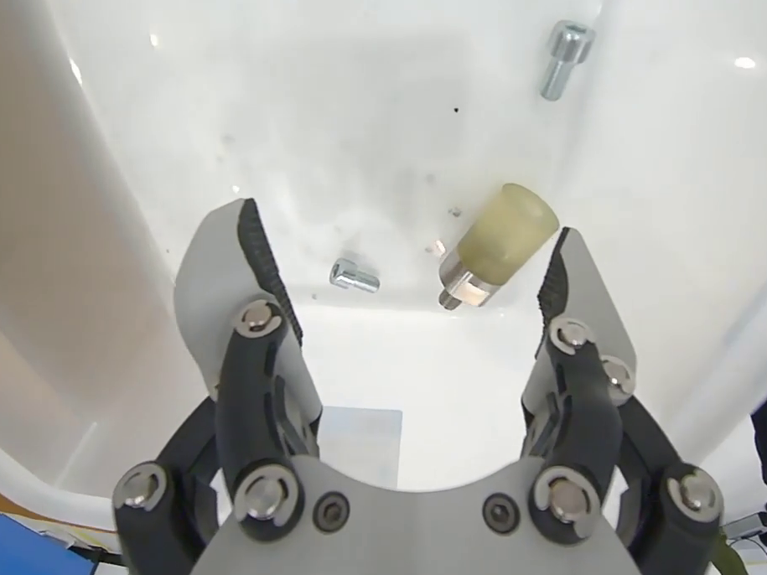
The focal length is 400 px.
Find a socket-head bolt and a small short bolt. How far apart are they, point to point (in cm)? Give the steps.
Socket-head bolt: pixel (563, 59), depth ≈ 12.3 cm
Small short bolt: pixel (355, 277), depth ≈ 18.3 cm
Difference in the image plane ≈ 10.4 cm
Depth difference = 18.3 − 12.3 = 6.0 cm
Total distance = √(difference in the image plane² + depth difference²) = √(10.4² + 6.0²) = 12.0 cm
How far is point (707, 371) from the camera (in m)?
0.213
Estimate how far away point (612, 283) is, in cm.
17.8
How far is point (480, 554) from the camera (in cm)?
5.4
